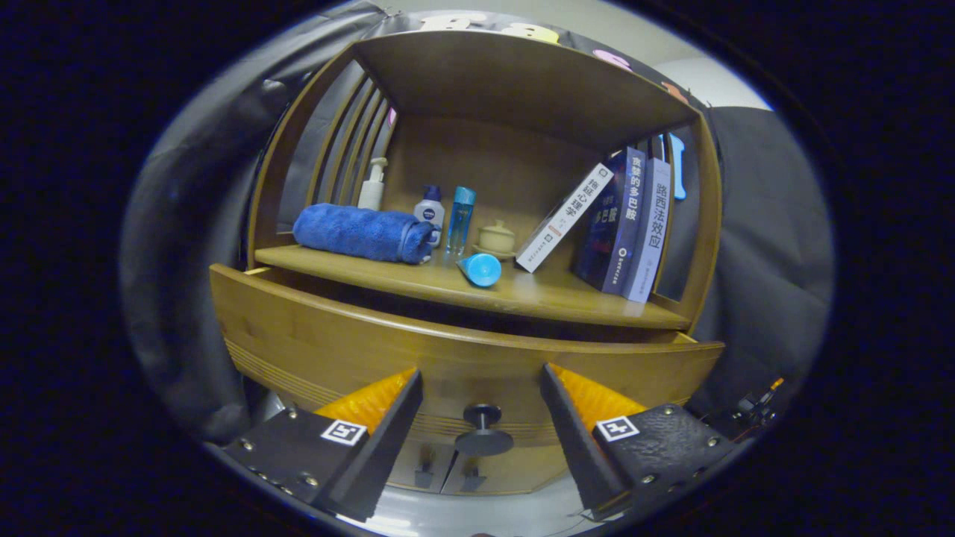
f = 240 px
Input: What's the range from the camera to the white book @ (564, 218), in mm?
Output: I'd estimate 356 mm.
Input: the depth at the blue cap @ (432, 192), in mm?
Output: It's 434 mm away.
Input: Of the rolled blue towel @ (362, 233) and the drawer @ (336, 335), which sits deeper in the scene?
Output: Farther: the rolled blue towel
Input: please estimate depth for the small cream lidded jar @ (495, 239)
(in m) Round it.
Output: The small cream lidded jar @ (495, 239) sits about 0.42 m away.
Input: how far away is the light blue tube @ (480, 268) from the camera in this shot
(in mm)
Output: Roughly 214 mm from the viewpoint.
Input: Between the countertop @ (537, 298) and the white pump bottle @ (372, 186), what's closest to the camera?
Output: That's the countertop.
